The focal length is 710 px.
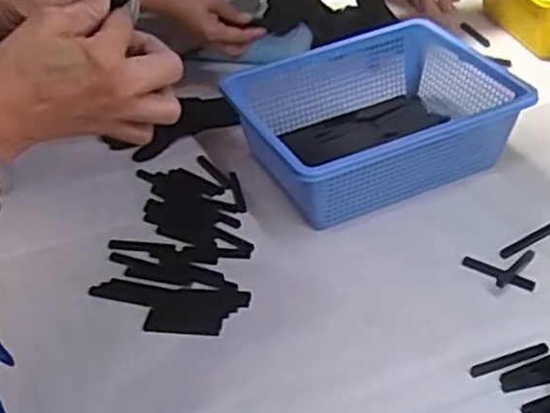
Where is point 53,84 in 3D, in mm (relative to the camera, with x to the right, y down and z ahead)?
(-126, -69, 414)

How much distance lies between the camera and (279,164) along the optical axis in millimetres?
781

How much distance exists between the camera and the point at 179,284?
76.1cm

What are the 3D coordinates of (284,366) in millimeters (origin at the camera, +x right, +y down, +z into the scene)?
(9, 152, 661)

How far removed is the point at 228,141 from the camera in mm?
970

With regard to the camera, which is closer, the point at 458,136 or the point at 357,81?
the point at 458,136

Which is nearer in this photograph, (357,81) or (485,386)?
(485,386)

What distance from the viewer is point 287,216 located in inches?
33.00

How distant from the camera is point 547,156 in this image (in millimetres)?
897

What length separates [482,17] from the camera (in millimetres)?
1235

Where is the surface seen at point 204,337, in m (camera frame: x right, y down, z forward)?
(-0.070, 0.130, 0.697)

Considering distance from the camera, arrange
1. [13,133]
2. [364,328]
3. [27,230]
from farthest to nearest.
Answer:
[27,230] → [364,328] → [13,133]

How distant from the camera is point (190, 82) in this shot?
116.2 cm

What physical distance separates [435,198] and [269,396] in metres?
0.340

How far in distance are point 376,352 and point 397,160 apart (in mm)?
227

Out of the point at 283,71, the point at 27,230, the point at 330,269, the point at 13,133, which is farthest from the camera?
the point at 283,71

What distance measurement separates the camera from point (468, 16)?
4.125 ft

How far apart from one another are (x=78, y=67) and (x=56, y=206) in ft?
1.661

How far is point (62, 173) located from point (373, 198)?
1.366ft

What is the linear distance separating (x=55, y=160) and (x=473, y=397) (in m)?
0.626

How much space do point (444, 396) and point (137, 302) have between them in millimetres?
331

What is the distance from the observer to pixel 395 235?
2.601 feet
